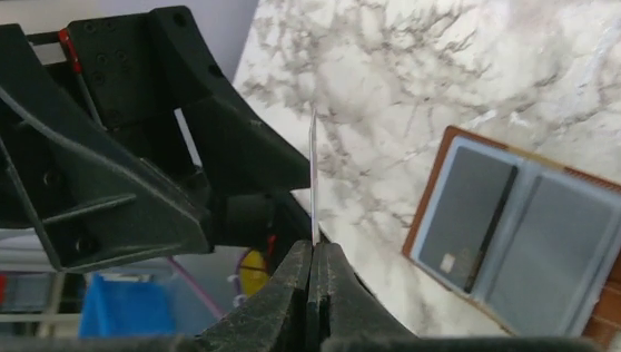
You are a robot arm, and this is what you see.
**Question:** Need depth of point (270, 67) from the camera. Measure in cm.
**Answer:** 62.3 cm from the camera.

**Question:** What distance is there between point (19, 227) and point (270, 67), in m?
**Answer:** Best guess: 0.368 m.

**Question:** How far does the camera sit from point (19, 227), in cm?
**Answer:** It's roughly 33.3 cm from the lens.

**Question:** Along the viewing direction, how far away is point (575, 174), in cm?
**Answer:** 25.5 cm from the camera.

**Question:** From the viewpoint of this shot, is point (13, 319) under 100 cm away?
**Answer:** No

